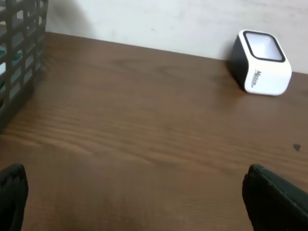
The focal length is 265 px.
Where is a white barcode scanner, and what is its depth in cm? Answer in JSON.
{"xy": [263, 62], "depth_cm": 48.1}
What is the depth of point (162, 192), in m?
0.287
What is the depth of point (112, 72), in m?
0.490
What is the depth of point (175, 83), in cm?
48.8
